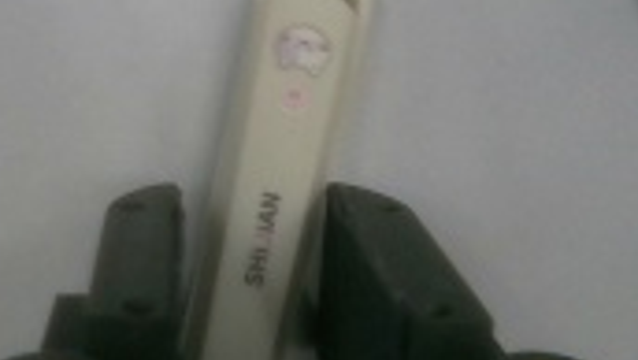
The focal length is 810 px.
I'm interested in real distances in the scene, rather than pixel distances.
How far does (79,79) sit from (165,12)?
1.5 cm

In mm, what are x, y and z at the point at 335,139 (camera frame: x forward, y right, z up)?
(101, 2, 5)

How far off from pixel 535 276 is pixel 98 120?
0.063 metres

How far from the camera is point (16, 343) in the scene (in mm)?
103

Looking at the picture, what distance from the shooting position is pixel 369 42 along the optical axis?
0.368ft

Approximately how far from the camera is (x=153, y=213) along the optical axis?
0.289 feet

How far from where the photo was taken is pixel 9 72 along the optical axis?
104mm

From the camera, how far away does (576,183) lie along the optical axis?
117 millimetres

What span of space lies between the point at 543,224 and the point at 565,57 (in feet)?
0.075

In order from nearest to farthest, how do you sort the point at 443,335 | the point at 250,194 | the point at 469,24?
the point at 443,335
the point at 250,194
the point at 469,24

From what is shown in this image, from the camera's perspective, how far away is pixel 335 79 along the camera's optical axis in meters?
0.103

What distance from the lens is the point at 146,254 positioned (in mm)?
78

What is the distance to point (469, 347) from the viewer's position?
70 mm

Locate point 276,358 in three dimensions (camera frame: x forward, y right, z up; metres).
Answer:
(0.089, -0.005, -0.020)

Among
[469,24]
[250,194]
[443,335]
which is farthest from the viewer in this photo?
[469,24]

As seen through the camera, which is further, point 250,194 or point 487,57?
point 487,57

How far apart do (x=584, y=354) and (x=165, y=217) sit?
6.3cm

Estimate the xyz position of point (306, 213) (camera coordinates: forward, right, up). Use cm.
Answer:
(9.2, -0.2, -0.4)

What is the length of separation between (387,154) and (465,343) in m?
0.046

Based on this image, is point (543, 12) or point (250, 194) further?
point (543, 12)

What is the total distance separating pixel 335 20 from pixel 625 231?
4.9 centimetres

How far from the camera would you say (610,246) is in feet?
0.384
